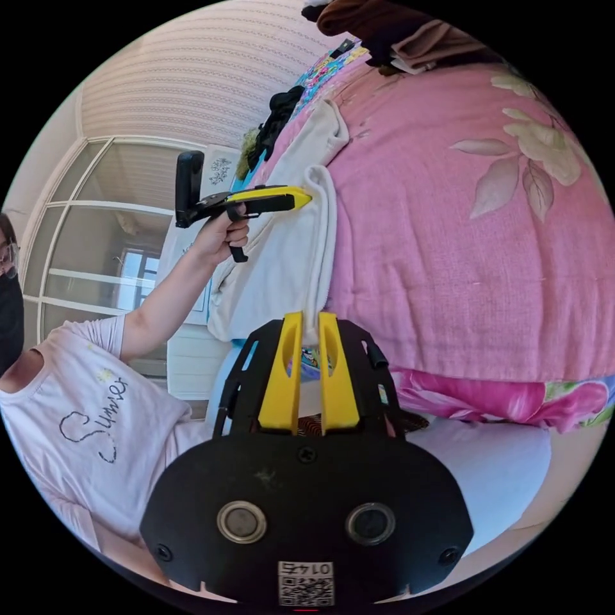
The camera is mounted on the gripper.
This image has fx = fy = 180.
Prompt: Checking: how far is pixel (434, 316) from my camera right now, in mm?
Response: The depth is 94 mm.

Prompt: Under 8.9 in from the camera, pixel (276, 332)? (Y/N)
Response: Y

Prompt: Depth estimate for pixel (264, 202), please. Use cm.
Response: Depth: 19.0 cm.

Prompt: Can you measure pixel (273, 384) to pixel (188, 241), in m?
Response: It comes to 1.439 m.

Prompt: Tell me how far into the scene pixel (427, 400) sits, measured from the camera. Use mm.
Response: 111 mm or so.

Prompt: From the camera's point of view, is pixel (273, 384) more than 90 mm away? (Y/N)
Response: N

